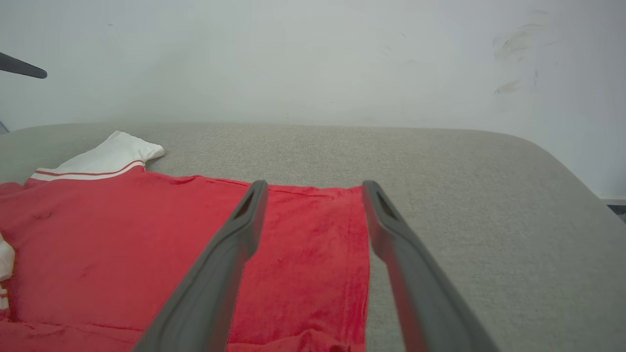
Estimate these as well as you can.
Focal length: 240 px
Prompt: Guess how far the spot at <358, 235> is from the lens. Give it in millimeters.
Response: The camera is separated from the spot at <358, 235> by 225 mm.

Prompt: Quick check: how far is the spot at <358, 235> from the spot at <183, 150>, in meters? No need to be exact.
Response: In the real scene, the spot at <358, 235> and the spot at <183, 150> are separated by 0.29 m, point to point.

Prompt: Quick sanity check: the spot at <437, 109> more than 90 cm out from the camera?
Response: No.

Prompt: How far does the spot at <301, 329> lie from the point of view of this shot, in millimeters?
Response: From the viewpoint of this photo, the spot at <301, 329> is 168 mm away.

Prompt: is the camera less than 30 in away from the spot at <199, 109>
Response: Yes.

